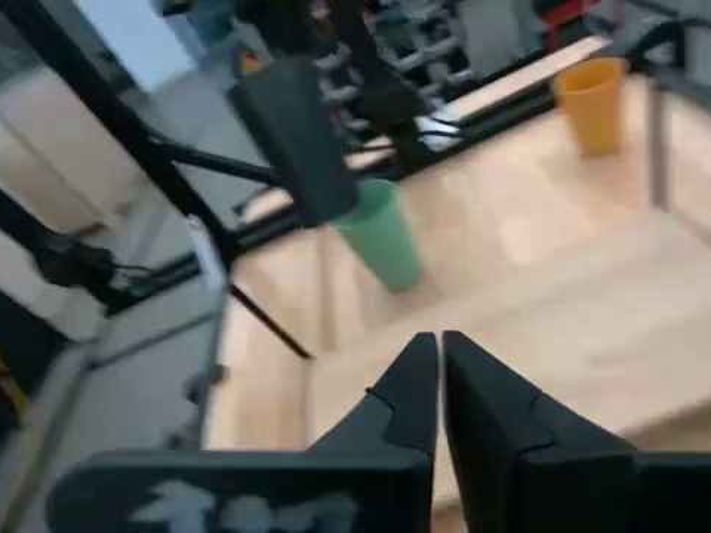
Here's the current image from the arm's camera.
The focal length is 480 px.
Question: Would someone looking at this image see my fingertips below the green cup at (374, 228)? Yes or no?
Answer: yes

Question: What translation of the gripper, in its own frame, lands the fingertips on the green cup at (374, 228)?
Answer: 2.9 cm to the left; 8.9 cm down; 41.5 cm forward

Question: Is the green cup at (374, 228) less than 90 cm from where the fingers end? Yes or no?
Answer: yes

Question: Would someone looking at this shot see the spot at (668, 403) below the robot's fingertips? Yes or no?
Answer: yes

